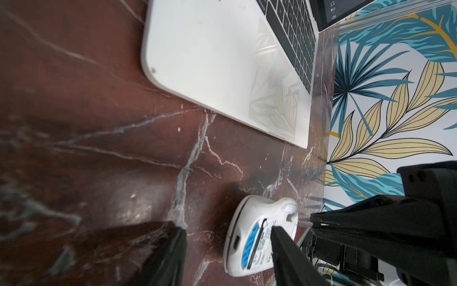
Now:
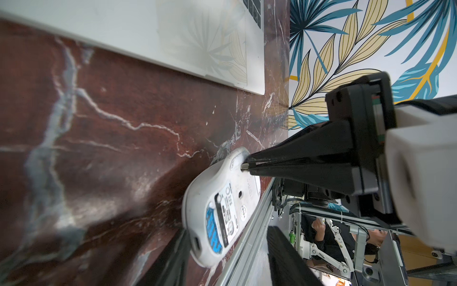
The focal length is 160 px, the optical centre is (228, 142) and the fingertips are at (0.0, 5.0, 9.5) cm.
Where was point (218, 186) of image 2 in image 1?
[269, 214]
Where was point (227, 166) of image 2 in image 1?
[279, 206]
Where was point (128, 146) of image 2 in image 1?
[216, 175]
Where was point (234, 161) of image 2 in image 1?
[286, 207]
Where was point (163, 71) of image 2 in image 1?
[243, 127]
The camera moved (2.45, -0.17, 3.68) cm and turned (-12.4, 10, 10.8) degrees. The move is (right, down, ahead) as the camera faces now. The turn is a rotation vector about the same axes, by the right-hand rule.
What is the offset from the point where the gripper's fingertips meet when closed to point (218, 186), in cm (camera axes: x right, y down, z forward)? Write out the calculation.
In image 1: (269, 214)
Lens distortion: small
Corrected for the turn = (269, 214) rotated by (12.4, -10, -10.8) degrees = (247, 169)
Parallax in x = 247 - 218 = 29 px
Pixels from centre = 247 - 228 = 19 px
Depth = (focal length * move right - pixels from centre * move ahead) / parallax = (160 * 2.45 - 19 * 3.68) / 29 = (392 - 69.92) / 29 = 322.08 / 29 = 11.1 cm
Right of the camera: about -0.6 cm
Down from the camera: about 2.9 cm
Offset = (right, down, depth) - fingertips = (-0.6, 2.9, 11.1) - (0.0, 5.0, 9.5) = (-0.6, -2.1, 1.6) cm
Would closing now pinch that exact spot? no
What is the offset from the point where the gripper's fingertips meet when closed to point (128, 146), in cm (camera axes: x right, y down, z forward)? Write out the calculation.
In image 1: (216, 175)
Lens distortion: small
Corrected for the turn = (216, 175) rotated by (12.4, -10, -10.8) degrees = (191, 145)
Parallax in x = 191 - 128 = 63 px
Pixels from centre = 191 - 228 = -37 px
Depth = (focal length * move right - pixels from centre * move ahead) / parallax = (160 * 2.45 - (-37) * 3.68) / 63 = (392 - (-136.16)) / 63 = 528.16 / 63 = 8.4 cm
Right of the camera = (x - centre x) * depth / focal length = (128 - 228) * 8.4 / 160 = -5.2 cm
Down from the camera = (y - centre y) * depth / focal length = (146 - 142) * 8.4 / 160 = 0.2 cm
Offset = (right, down, depth) - fingertips = (-5.2, 0.2, 8.4) - (0.0, 5.0, 9.5) = (-5.2, -4.8, -1.1) cm
Would closing now pinch that exact spot? no
